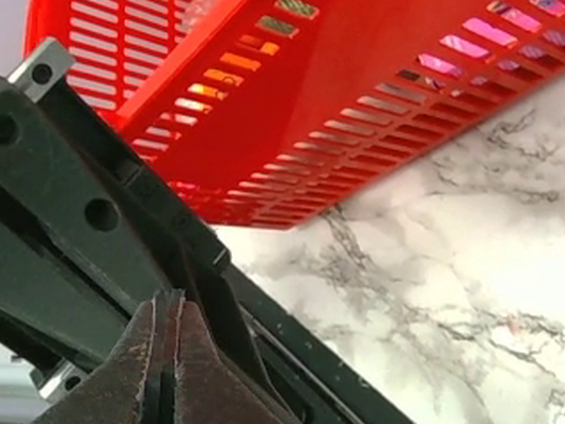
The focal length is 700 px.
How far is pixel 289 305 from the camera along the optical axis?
612mm

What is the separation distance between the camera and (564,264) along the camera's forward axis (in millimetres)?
424

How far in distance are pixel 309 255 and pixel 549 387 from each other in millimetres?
238

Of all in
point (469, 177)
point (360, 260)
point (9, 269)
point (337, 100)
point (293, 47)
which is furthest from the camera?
point (360, 260)

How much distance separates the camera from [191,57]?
1.088ft

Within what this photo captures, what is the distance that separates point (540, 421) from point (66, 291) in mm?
327

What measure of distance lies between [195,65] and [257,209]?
0.23 m

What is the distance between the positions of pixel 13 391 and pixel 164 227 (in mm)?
355

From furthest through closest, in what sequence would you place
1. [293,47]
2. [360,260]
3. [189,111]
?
[360,260] > [189,111] > [293,47]

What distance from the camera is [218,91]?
385mm

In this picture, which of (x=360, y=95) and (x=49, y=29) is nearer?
(x=360, y=95)

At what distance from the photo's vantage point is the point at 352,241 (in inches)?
22.32

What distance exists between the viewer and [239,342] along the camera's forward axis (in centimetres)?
21.4

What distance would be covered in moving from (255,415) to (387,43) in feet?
1.03

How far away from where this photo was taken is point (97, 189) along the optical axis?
0.589ft

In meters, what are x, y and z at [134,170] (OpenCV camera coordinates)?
(-0.047, -0.013, 0.217)

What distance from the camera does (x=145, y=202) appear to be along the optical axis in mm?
214

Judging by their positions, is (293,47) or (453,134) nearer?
(293,47)

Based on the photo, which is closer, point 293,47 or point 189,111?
point 293,47

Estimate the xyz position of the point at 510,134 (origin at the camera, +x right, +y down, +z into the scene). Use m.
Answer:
(0.146, -0.050, 0.472)

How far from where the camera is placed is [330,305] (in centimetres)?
57.0

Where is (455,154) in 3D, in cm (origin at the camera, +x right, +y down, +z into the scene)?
(11.9, -4.0, 50.4)

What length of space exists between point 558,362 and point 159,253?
287mm
